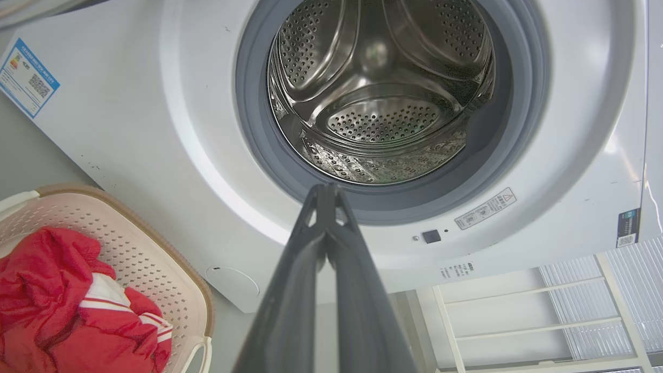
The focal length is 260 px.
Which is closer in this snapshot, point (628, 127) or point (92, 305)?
point (628, 127)

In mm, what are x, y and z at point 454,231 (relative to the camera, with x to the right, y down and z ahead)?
(182, 67, 397)

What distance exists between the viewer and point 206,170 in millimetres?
384

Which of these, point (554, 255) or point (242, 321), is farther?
point (242, 321)

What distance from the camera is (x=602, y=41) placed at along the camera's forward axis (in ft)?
0.748

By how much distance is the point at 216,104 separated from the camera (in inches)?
13.22

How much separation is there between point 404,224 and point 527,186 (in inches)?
6.52

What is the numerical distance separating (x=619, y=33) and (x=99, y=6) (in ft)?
1.677

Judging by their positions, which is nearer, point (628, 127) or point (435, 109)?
point (628, 127)

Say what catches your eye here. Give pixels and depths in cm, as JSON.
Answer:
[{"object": "basket", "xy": [167, 275], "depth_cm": 41.4}, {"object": "drum", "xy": [376, 86], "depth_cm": 66.7}, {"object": "clothes", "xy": [58, 308], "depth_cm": 30.9}]

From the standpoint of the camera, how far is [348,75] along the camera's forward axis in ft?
2.170

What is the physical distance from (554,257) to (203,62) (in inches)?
20.90

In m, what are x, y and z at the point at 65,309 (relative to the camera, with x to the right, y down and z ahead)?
(-0.324, 0.150, 0.313)

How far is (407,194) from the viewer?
0.411 metres

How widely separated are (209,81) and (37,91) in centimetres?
26.1

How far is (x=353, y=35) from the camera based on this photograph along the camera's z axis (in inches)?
23.56

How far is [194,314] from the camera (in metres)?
0.424

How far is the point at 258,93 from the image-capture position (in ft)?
1.056
